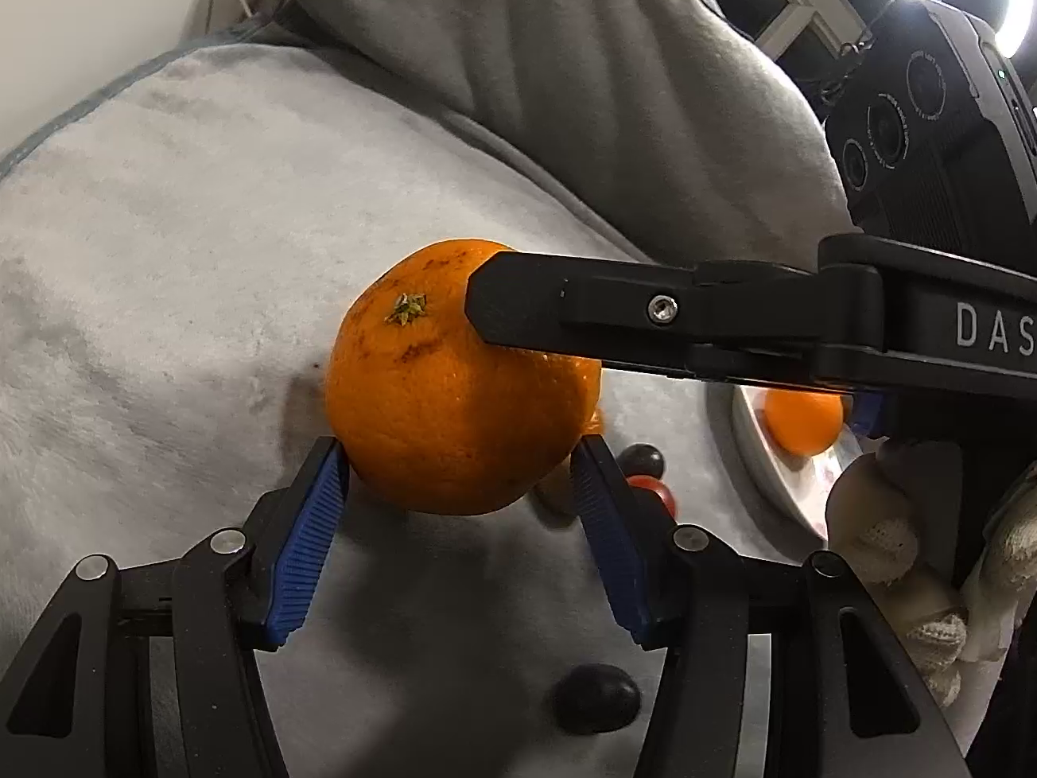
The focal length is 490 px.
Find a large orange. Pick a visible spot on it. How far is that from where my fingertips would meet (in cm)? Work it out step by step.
Where the fingertips would meet: pixel (460, 445), depth ≈ 13.1 cm
Large orange: pixel (446, 423), depth ≈ 10.0 cm
Ahead = object depth - fingertip depth = 10.0 - 13.1 = -3.1 cm
Right of the fingertips ≈ -0.3 cm
Down from the fingertips ≈ -1.3 cm
Total distance = √(ahead² + right² + down²) = √((-3.1)² + (-0.3)² + (-1.3)²) = 3.4 cm
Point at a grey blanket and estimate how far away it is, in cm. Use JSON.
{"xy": [88, 362], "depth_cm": 10.9}
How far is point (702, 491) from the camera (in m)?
0.23
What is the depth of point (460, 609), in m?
0.13
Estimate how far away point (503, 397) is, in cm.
10.0
